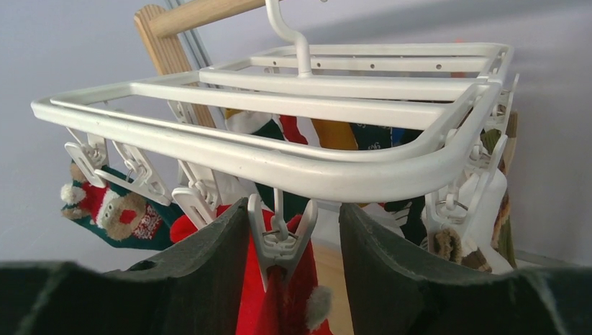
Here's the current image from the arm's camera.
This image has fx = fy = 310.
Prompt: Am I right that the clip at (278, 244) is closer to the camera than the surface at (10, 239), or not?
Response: yep

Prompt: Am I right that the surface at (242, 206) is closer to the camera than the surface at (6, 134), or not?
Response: yep

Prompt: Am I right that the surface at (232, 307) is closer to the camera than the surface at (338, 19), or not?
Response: yep

